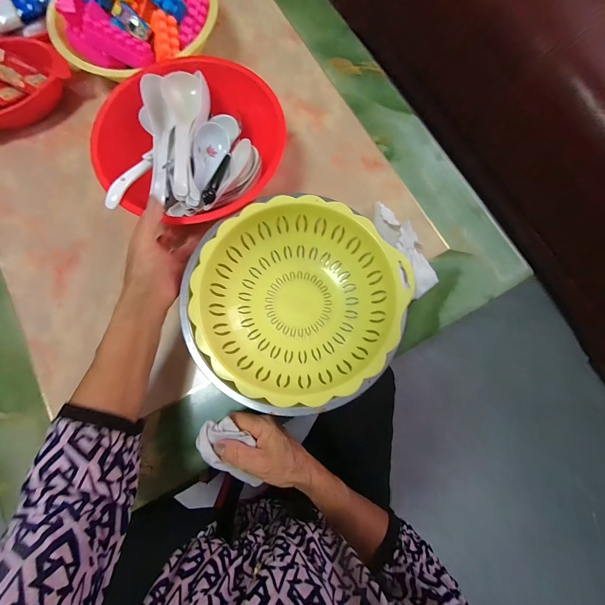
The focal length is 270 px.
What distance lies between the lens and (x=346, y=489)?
31.7 centimetres

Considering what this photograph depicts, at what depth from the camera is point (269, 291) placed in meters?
0.38

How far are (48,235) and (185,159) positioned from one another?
258 mm

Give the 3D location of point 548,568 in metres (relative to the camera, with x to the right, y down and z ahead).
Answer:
(0.883, 0.953, 0.962)

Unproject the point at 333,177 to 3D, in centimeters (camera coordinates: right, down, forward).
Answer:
(5.0, -20.2, 43.1)

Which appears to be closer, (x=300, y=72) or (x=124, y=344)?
(x=124, y=344)

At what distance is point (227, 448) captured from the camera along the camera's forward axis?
0.950ft

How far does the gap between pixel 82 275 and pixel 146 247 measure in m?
0.19

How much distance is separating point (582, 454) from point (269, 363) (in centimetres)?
121.1

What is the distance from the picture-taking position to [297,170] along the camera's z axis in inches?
17.25

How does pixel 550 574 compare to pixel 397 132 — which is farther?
pixel 550 574

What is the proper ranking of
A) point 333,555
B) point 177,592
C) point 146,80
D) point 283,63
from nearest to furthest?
point 177,592 → point 333,555 → point 146,80 → point 283,63

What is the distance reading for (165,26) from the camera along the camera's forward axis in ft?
1.28

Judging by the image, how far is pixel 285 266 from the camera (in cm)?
39.1

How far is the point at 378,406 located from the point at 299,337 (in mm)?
208

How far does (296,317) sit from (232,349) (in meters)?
0.10

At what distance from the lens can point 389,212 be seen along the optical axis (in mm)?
396

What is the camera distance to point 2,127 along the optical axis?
0.42 metres

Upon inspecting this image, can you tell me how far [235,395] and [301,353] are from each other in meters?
0.10

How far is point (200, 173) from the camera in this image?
1.177 ft

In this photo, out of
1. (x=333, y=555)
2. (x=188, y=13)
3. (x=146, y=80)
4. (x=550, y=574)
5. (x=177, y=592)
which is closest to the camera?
(x=177, y=592)

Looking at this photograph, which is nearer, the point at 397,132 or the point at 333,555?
the point at 333,555

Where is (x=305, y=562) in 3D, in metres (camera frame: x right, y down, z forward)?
(0.003, 0.247, 0.255)
